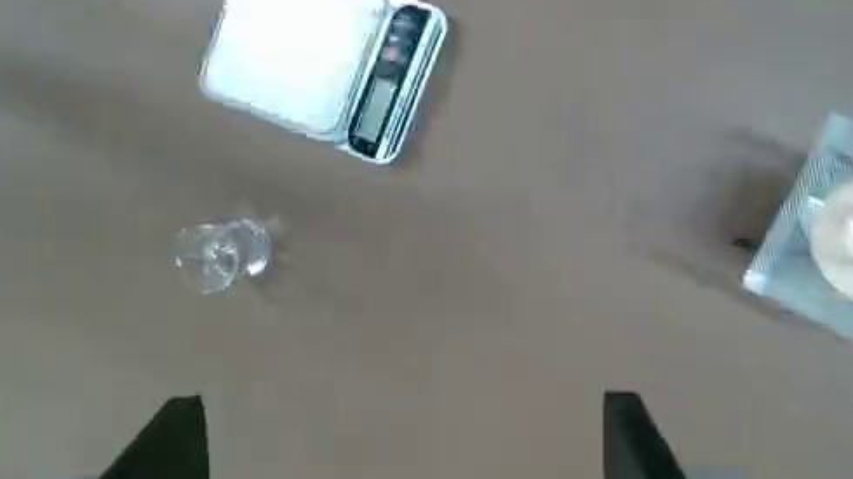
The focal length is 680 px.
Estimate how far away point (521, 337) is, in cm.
59.5
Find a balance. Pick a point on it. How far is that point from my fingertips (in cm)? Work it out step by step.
Where the fingertips would meet: pixel (411, 397), depth ~ 15.6 cm
Balance: pixel (324, 53), depth ~ 59.5 cm
Forward = object depth - fingertip depth = 59.5 - 15.6 = 43.9 cm
Right of the fingertips ~ -10.0 cm
Down from the fingertips ~ -15.0 cm
Straight-line distance = sqrt(forward**2 + right**2 + down**2) = sqrt(43.9**2 + (-10.0)**2 + (-15.0)**2) = 47.5 cm
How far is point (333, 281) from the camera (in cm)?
63.0
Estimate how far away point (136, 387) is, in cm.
66.9
